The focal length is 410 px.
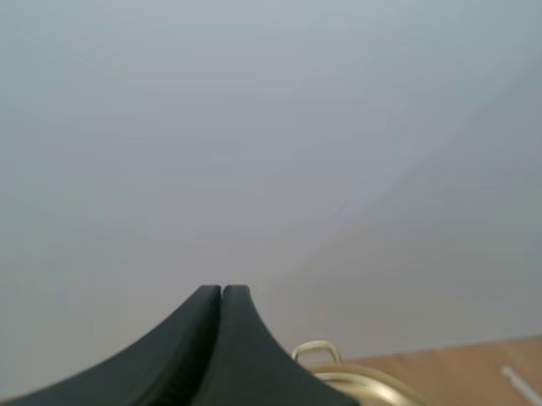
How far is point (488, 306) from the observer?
486 millimetres

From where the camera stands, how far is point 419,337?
1.607 ft

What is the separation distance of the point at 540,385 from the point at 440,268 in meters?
0.145

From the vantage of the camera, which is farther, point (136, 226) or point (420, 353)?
point (420, 353)

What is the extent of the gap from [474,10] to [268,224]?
0.282 meters

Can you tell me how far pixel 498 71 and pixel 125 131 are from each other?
0.365m

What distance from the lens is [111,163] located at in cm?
38.5

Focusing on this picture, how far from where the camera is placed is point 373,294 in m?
0.466

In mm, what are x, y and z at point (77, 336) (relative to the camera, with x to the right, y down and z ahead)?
(-216, 149, 445)

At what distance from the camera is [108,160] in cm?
38.4

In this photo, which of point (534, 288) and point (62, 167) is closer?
point (62, 167)

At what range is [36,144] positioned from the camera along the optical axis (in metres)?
0.376

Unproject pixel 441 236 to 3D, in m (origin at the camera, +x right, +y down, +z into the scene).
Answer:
(0.188, 0.037, 0.449)

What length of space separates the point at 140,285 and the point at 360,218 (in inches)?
9.68

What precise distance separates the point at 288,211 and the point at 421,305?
203 millimetres

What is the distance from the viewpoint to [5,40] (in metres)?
0.339

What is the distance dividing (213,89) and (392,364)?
36.6 cm

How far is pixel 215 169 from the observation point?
396 millimetres

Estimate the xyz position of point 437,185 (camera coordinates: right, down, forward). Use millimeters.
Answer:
(175, -19, 427)

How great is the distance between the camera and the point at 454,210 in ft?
1.443
